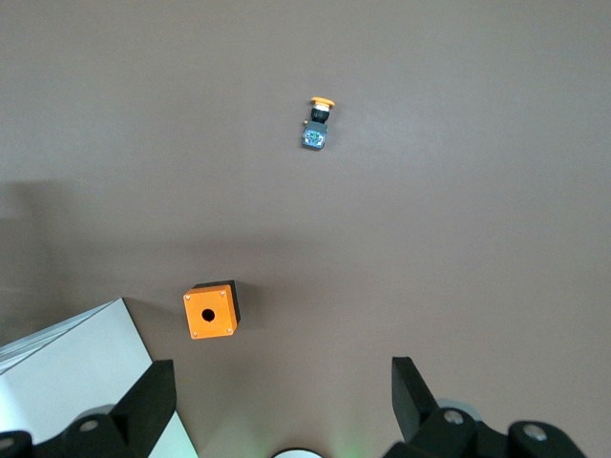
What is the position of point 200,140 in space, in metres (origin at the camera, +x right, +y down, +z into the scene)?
(-0.181, -0.152, 0.624)

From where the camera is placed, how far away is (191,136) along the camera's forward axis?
2.048 feet

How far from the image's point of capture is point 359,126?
61.1cm

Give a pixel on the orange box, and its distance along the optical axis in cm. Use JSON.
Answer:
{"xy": [212, 311], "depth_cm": 61.5}

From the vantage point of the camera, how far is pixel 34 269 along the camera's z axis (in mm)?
667

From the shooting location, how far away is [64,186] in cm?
64.3

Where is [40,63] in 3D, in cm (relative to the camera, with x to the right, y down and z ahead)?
(-44.8, -28.0, 61.4)

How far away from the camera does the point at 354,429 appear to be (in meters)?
0.695

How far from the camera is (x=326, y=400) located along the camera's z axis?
2.256 ft

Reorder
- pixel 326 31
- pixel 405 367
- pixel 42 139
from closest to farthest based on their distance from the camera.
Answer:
pixel 405 367 < pixel 326 31 < pixel 42 139

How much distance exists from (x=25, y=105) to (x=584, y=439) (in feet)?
3.816

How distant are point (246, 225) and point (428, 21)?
444 mm

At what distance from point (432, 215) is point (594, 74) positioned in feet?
1.096

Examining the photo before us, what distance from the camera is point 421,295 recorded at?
0.651 m

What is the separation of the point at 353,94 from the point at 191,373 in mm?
578

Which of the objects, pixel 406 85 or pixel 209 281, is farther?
pixel 209 281

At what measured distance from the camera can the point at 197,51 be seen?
1.976 ft

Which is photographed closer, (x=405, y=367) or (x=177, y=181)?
(x=405, y=367)
